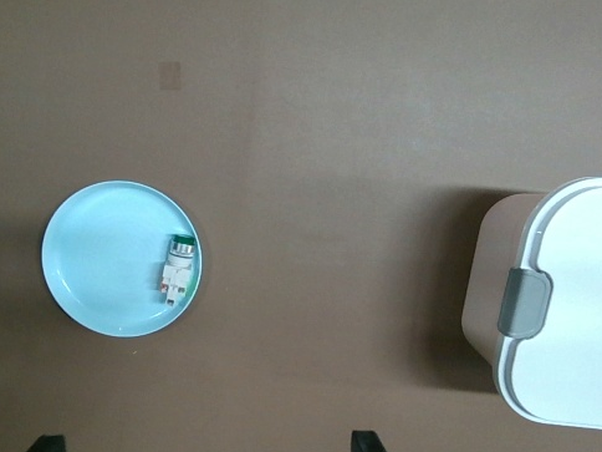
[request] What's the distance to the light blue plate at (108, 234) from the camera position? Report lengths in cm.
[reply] 56.7 cm.
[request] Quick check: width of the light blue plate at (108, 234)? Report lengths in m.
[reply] 0.185 m.
